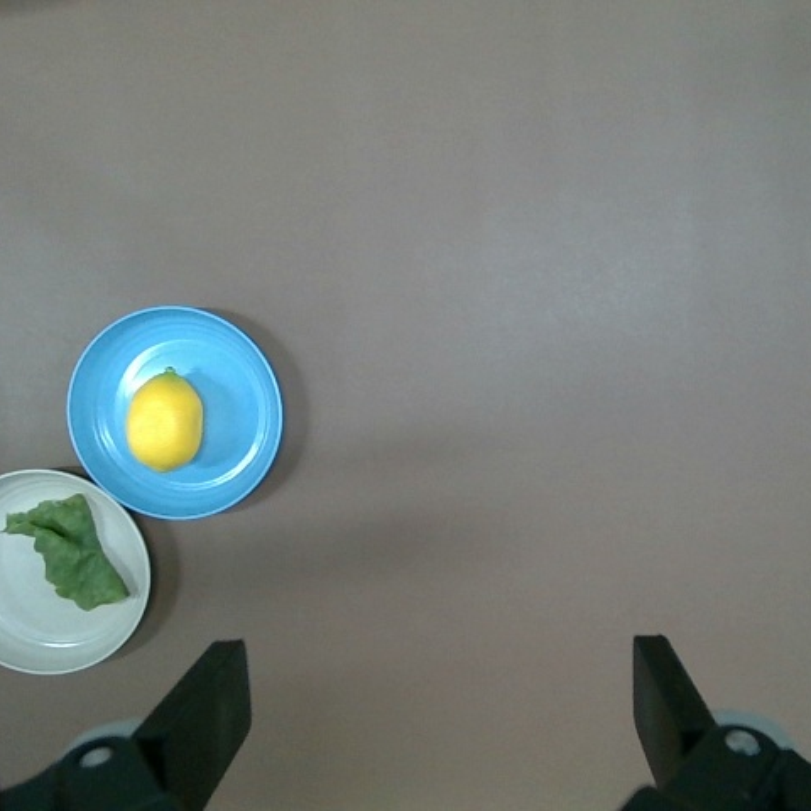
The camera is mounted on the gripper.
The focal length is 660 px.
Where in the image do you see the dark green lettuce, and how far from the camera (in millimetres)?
<71, 549>, 606 mm
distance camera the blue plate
616 mm
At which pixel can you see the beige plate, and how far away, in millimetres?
<2, 610>, 618 mm
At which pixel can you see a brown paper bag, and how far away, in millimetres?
no brown paper bag visible
